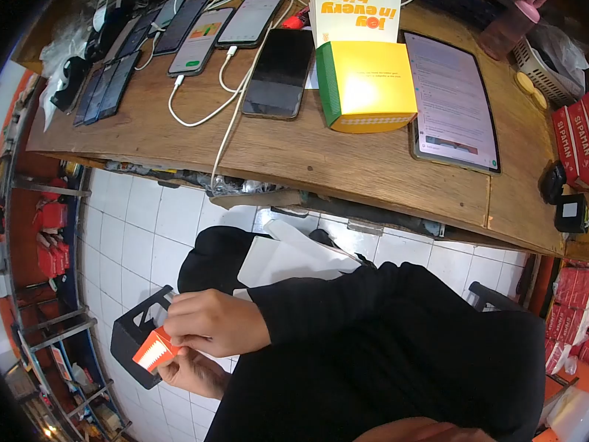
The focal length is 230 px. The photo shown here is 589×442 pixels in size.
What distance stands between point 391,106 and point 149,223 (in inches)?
53.59

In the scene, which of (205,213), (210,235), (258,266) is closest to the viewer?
(258,266)

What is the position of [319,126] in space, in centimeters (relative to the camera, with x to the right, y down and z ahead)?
(3.0, -12.1, 27.2)

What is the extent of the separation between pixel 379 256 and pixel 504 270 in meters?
0.923

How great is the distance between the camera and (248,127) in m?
0.278

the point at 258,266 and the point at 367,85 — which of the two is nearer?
the point at 367,85

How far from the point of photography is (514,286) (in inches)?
36.88

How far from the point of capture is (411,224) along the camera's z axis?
888mm

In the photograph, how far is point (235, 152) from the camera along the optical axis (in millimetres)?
279

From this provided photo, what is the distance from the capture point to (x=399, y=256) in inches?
40.02

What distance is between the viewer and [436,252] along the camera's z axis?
101.8cm

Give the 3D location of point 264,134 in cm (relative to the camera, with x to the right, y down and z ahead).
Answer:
(-3.9, -11.0, 27.6)

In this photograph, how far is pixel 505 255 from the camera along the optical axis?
958 millimetres

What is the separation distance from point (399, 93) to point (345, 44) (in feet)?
0.264

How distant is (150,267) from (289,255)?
1187mm

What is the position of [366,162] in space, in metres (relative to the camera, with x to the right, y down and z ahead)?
(0.088, -0.073, 0.266)

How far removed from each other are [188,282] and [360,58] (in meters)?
0.487

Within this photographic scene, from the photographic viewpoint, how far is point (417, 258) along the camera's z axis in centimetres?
100.8

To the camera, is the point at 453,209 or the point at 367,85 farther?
the point at 453,209

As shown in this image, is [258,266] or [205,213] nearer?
[258,266]

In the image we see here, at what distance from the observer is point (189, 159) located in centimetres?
28.7

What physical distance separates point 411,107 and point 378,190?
0.361 feet

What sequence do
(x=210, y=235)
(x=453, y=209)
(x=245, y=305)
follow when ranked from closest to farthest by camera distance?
(x=245, y=305), (x=453, y=209), (x=210, y=235)
